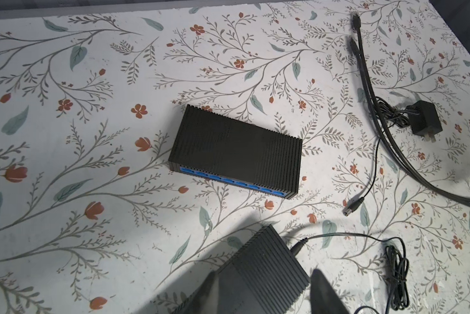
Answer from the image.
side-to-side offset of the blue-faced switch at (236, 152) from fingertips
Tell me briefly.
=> About 3 cm to the left, I think.
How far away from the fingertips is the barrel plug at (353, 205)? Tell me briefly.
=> Approximately 22 cm.
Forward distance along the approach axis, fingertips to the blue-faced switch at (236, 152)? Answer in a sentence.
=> That'd be 15 cm.
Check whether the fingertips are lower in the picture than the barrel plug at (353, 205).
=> Yes.
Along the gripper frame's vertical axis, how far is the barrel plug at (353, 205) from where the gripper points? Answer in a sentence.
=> You'd move 9 cm down.
